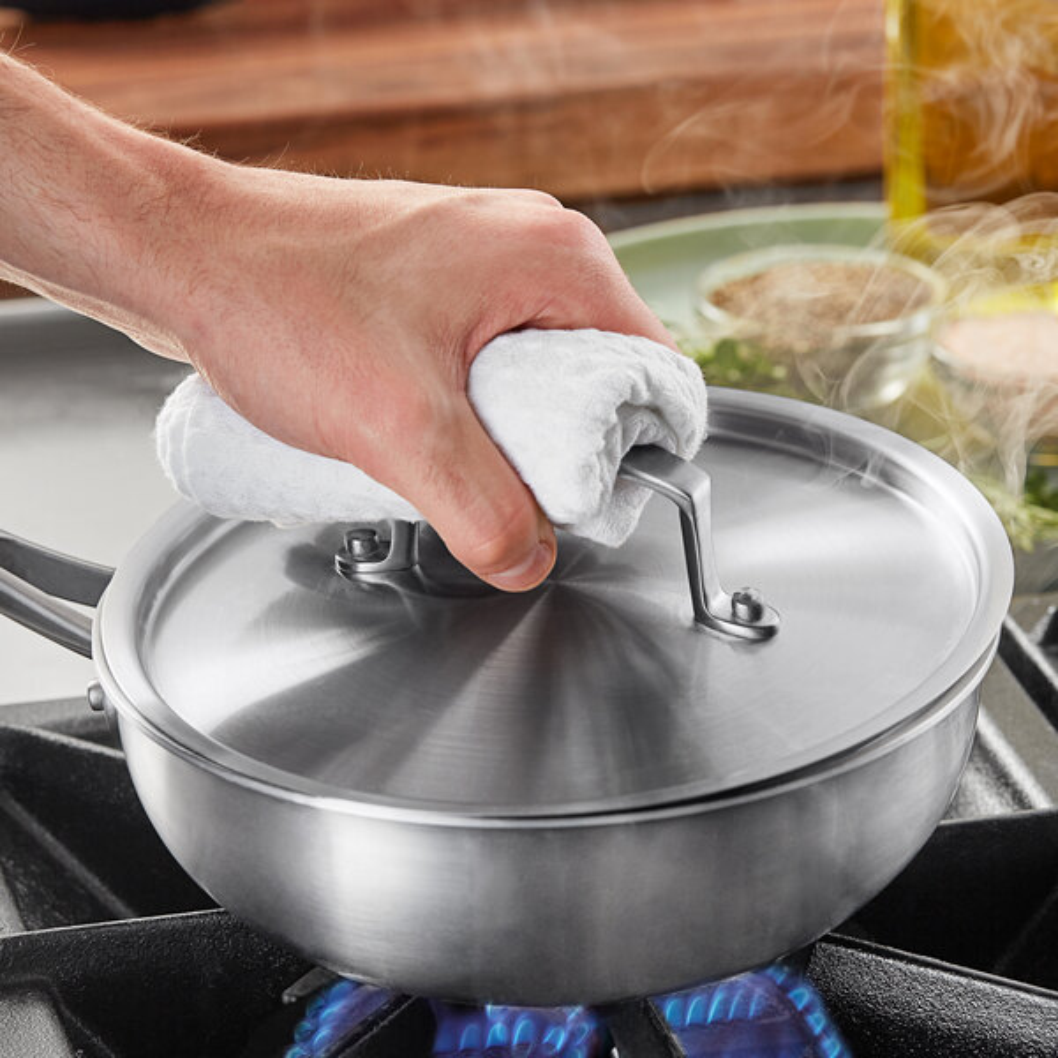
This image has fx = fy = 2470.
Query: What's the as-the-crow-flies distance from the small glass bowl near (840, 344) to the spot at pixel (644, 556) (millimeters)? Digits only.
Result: 268
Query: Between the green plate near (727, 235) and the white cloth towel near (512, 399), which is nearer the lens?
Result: white cloth towel
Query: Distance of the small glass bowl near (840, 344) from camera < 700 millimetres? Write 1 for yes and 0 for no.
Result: 0
